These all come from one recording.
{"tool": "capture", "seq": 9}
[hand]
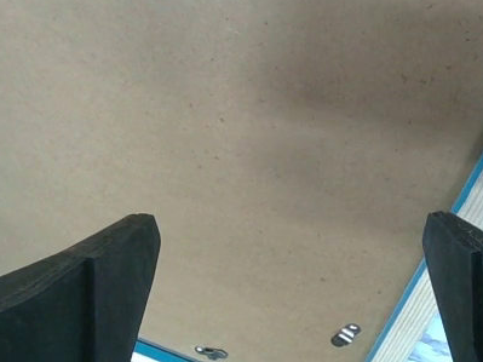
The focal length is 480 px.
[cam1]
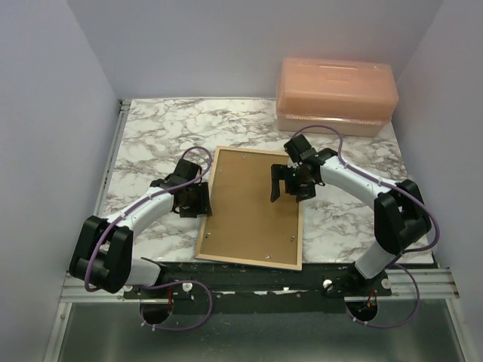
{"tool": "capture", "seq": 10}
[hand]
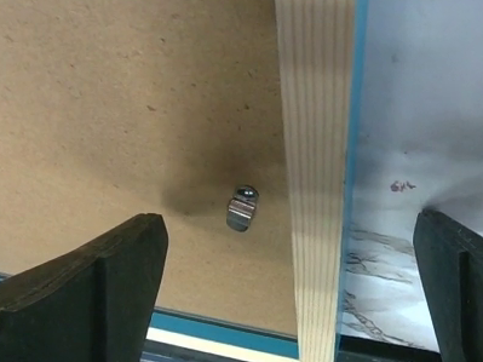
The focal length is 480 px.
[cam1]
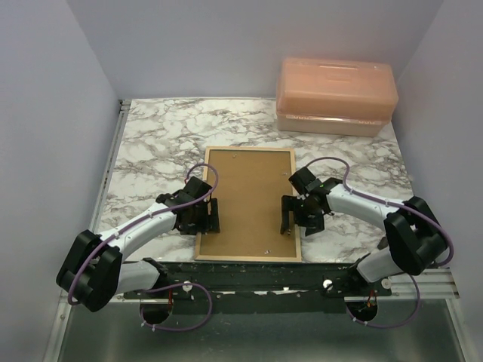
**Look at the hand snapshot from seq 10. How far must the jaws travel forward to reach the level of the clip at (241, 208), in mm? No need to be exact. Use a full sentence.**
Projected onto the approach axis, the distance from the fingertips to the clip at (241, 208) comes to 6 millimetres.

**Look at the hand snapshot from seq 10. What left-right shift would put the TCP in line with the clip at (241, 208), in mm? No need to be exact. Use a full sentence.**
Measured left/right from the fingertips, the clip at (241, 208) sits 16 millimetres to the left.

